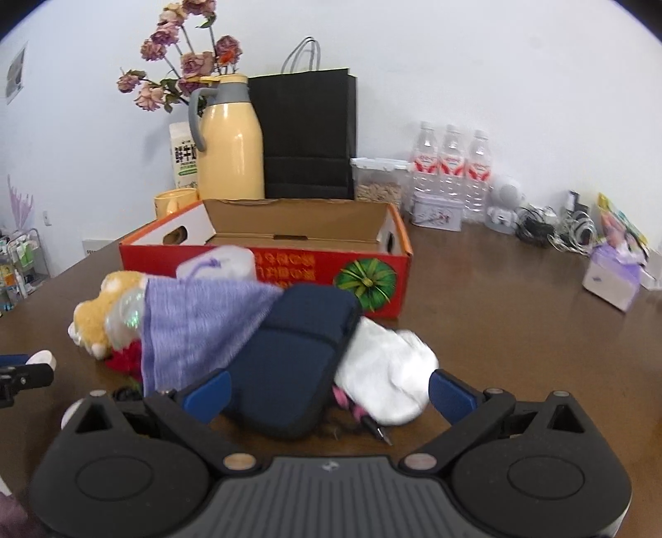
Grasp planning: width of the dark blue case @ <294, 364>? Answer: 0.064 metres.
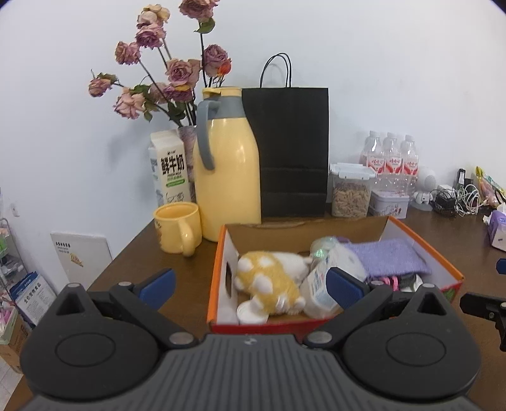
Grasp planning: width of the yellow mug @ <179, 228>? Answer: 0.092 metres.
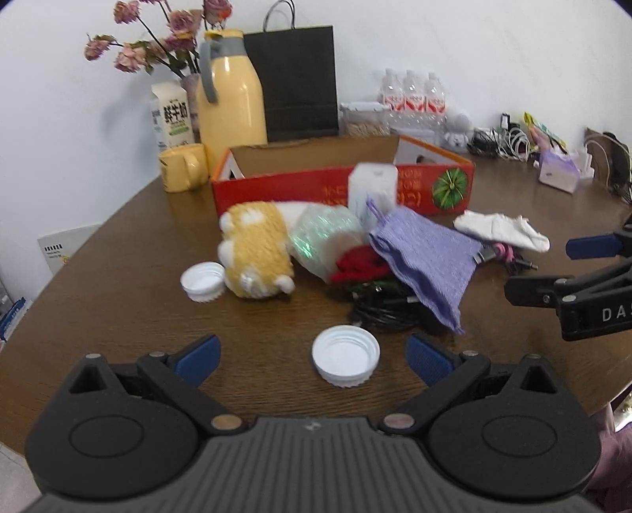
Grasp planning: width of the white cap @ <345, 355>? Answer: 0.042 metres.
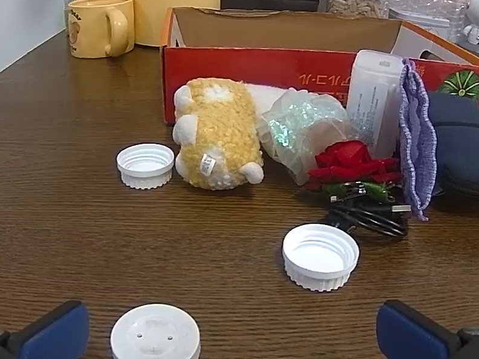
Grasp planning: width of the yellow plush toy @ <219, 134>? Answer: 0.056 metres.
